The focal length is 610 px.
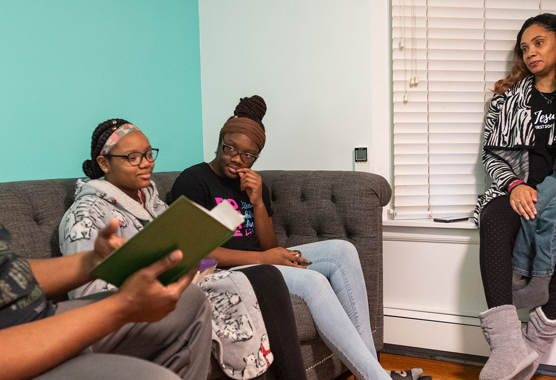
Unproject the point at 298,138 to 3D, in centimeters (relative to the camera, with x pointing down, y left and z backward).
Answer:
(-25, -10, -306)

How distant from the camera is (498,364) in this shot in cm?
215

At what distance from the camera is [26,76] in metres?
2.26

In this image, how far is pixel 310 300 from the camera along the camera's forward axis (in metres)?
2.02

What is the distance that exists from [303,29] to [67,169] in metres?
1.33

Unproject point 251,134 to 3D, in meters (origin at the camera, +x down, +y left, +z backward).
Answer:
(-0.21, 0.10, -2.34)

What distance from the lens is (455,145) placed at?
2900mm

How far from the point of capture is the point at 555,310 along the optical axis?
2314 millimetres

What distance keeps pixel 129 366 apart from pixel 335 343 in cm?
108

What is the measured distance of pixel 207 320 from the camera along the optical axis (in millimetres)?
1382

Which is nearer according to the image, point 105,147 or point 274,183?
point 105,147

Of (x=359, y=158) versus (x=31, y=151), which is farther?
(x=359, y=158)

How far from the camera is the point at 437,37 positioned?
288cm

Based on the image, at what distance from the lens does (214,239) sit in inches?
42.1

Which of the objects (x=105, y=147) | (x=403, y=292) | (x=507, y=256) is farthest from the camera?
(x=403, y=292)

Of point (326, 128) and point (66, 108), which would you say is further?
point (326, 128)

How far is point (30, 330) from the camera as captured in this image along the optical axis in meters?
0.96

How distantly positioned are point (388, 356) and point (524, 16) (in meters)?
1.68

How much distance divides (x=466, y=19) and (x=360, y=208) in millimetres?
1083

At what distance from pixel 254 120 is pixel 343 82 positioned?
2.17 ft

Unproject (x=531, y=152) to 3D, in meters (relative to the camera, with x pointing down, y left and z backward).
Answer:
(-0.16, -1.06, -2.60)

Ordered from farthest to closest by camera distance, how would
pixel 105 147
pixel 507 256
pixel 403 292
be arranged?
pixel 403 292 > pixel 507 256 > pixel 105 147

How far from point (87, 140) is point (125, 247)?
5.40ft
